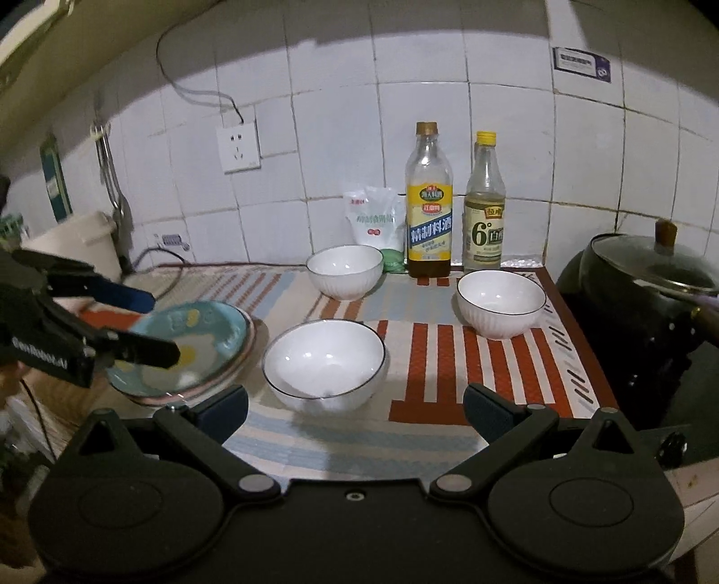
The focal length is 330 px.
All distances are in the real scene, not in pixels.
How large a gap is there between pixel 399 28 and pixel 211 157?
43.7 cm

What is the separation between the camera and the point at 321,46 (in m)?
0.44

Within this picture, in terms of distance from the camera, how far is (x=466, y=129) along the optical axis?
47.7 cm

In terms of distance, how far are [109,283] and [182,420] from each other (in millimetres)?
207

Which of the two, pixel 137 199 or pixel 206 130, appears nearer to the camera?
pixel 206 130

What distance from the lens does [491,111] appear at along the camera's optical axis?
0.45m

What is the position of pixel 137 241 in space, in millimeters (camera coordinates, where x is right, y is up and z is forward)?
(-573, 183, 739)

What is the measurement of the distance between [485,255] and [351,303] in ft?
0.77

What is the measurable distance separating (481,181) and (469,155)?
6.4 cm

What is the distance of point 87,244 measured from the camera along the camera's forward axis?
22.99 inches

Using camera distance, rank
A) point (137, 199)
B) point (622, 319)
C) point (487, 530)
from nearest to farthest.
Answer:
point (487, 530) < point (622, 319) < point (137, 199)

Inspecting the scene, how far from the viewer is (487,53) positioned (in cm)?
39.3

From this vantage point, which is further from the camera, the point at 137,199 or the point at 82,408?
the point at 137,199

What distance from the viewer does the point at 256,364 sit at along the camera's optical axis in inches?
16.05

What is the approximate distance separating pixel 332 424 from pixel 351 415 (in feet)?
0.07

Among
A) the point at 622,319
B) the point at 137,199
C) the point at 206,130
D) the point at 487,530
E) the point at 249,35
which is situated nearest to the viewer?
the point at 487,530

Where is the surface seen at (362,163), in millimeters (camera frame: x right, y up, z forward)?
(16, 259, 549)

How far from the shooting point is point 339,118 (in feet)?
1.68

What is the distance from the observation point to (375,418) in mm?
320

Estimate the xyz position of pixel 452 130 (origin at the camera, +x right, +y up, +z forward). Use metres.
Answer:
(0.165, 0.303, 0.484)

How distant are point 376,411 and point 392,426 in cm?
2.6

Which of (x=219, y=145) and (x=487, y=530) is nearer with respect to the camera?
(x=487, y=530)

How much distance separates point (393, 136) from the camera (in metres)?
0.51
